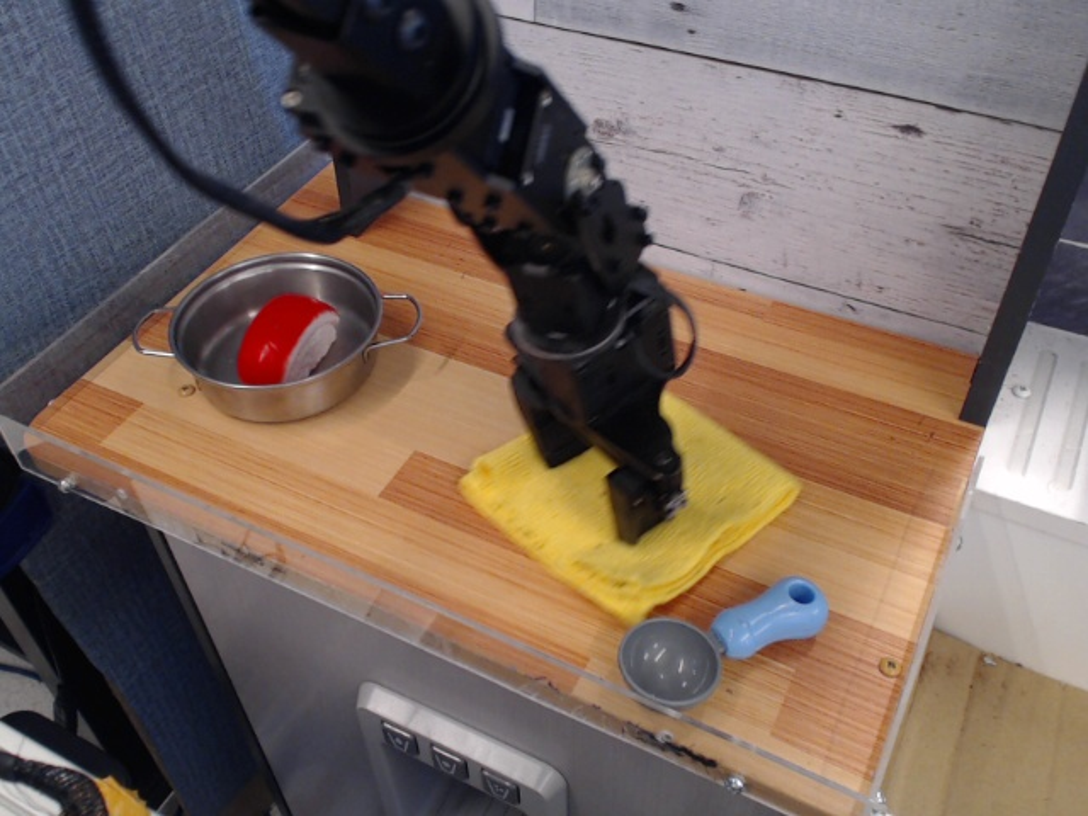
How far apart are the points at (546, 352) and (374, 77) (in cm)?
15.0
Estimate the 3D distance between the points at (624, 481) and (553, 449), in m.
0.07
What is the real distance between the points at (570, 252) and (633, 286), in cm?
4.3
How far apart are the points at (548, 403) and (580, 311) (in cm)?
9.7
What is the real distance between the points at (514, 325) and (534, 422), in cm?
7.9
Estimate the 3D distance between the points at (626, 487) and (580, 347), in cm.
6.3
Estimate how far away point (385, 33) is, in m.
0.21
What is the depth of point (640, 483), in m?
0.39
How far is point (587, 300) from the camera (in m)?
0.34
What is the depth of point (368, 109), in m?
0.23
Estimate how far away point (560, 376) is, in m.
0.38
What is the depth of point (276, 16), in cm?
20.7
